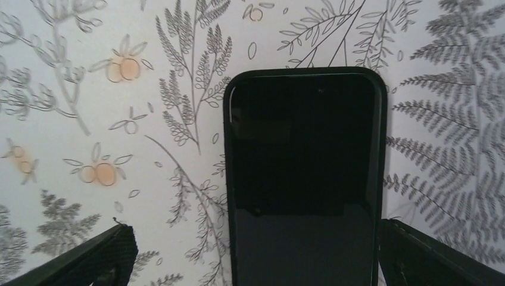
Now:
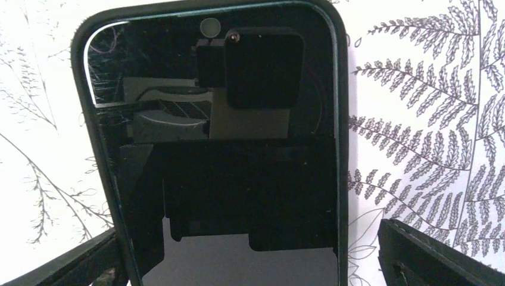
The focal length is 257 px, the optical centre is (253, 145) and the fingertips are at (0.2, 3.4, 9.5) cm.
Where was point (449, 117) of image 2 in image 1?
[459, 137]
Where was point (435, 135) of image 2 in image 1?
[450, 150]
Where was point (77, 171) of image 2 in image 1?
[207, 173]
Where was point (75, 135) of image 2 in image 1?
[209, 149]
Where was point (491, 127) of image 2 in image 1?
[489, 144]
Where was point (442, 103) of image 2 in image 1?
[453, 129]
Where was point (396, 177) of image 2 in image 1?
[423, 180]
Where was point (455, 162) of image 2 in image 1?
[465, 169]
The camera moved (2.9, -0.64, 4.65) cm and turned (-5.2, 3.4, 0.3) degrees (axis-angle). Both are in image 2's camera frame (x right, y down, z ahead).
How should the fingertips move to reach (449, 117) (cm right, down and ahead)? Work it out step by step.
Match in image 1: (459, 137)
Lens distortion: small, but there's too little parallax to triangulate reliably
Estimated depth ≈ 8.8 cm
Right of the camera = (x - centre x) × depth / focal length = (449 - 253) × 8.8 / 257 = 6.7 cm
Down from the camera = (y - centre y) × depth / focal length = (117 - 145) × 8.8 / 257 = -1.0 cm
From the fingertips = (right, down, depth) - fingertips = (6.7, -1.0, 8.8) - (0.2, 3.4, 9.5) = (6.5, -4.4, -0.7) cm
Is that point where the fingertips would close? no
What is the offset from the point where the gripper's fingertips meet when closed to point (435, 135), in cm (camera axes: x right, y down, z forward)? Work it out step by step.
Match in image 1: (450, 150)
Lens distortion: small
Corrected for the turn = (450, 150) rotated by (5.2, -3.4, -0.3) degrees = (427, 126)
Parallax in y = 126 - 135 = -9 px, too small to triangulate
Estimated depth ≈ 9.0 cm
Right of the camera = (x - centre x) × depth / focal length = (435 - 253) × 9.0 / 257 = 6.4 cm
Down from the camera = (y - centre y) × depth / focal length = (135 - 145) × 9.0 / 257 = -0.4 cm
From the fingertips = (right, down, depth) - fingertips = (6.4, -0.4, 9.0) - (0.2, 3.4, 9.5) = (6.2, -3.8, -0.5) cm
Is that point where the fingertips would close? no
